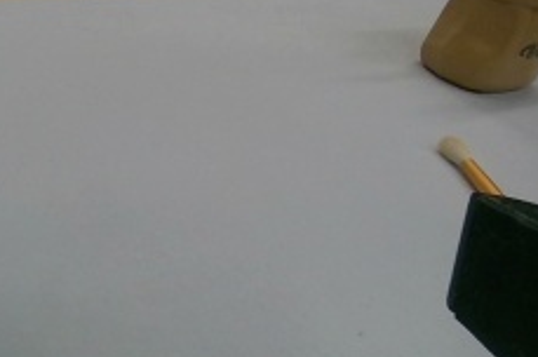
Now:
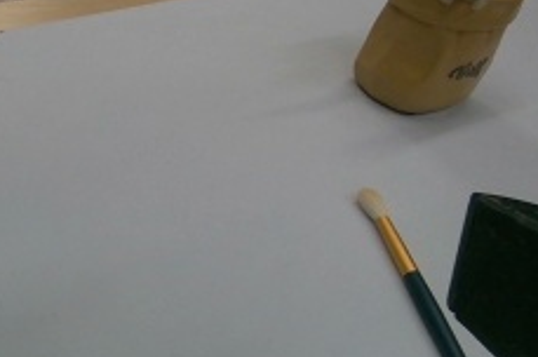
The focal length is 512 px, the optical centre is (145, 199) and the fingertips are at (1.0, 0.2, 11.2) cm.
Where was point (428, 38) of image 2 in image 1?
[503, 15]
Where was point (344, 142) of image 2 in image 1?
[418, 107]
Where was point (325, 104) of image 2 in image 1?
[396, 77]
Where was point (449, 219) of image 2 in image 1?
[529, 173]
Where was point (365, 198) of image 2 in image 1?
[448, 145]
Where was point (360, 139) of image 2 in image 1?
[434, 107]
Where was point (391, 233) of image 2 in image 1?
[477, 173]
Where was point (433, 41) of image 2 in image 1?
[508, 17]
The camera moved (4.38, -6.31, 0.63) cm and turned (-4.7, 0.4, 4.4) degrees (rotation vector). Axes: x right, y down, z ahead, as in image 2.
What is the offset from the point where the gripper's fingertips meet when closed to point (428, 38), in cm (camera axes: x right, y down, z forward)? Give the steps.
Match in image 1: (503, 15)
Lens distortion: small
Without the rotation = (503, 15) rotated by (4.7, -0.4, -4.4) degrees = (493, -61)
Shift in y = -61 − 38 = -99 px
Pixels from centre = -61 − 199 = -260 px
Depth = (focal length × move down − pixels from centre × move ahead) ÷ shift = (512 × (-6.31) − (-260) × 0.63) ÷ (-99) = (-3230.72 − (-163.8)) ÷ (-99) = -3066.92 ÷ (-99) = 31.0 cm
Right of the camera ≈ 17.3 cm
Down from the camera ≈ -9.9 cm
From the fingertips = (right, down, depth) − fingertips = (17.3, -9.9, 31.0) − (1.0, 0.2, 11.2) = (16.3, -10.1, 19.8) cm
Between the fingers? no
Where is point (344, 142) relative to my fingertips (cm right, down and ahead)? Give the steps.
Match in image 1: (418, 107)
Lens distortion: small
Without the rotation = (418, 107) rotated by (4.7, -0.4, -4.4) degrees = (409, 42)
Shift in y = 42 − 142 = -100 px
Pixels from centre = 42 − 199 = -157 px
Depth = (focal length × move down − pixels from centre × move ahead) ÷ shift = (512 × (-6.31) − (-157) × 0.63) ÷ (-100) = (-3230.72 − (-98.91)) ÷ (-100) = -3131.81 ÷ (-100) = 31.3 cm
Right of the camera = (x − centre x) × depth ÷ focal length = (344 − 145) × 31.3 ÷ 512 = 12.2 cm
Down from the camera = (y − centre y) × depth ÷ focal length = (142 − 199) × 31.3 ÷ 512 = -3.5 cm
From the fingertips = (right, down, depth) − fingertips = (12.2, -3.5, 31.3) − (1.0, 0.2, 11.2) = (11.2, -3.7, 20.1) cm
Between the fingers? no
